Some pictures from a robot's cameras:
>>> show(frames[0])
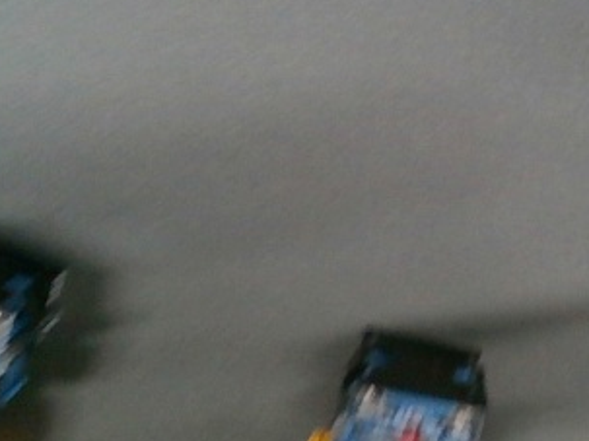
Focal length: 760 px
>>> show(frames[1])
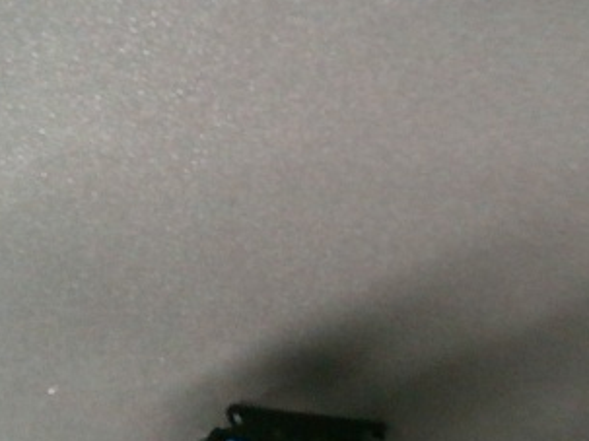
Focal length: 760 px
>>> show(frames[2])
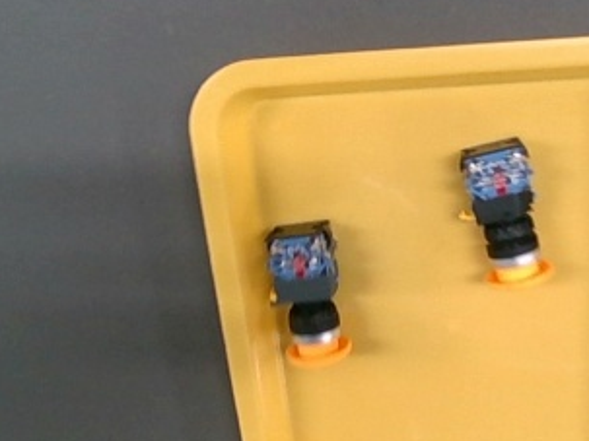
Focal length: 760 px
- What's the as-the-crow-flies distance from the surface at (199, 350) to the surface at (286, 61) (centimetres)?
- 19.4 cm
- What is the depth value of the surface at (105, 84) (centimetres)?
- 44.0 cm
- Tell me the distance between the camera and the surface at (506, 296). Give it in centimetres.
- 43.4 cm
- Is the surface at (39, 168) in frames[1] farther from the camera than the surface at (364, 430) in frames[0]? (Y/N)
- N
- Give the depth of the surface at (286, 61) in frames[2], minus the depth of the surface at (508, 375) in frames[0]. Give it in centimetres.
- 19.4 cm
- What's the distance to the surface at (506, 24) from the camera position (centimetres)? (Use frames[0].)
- 16.5 cm
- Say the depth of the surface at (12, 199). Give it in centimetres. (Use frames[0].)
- 20.1 cm
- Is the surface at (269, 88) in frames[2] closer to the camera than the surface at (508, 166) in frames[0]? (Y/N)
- N
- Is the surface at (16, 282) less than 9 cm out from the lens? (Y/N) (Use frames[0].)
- N
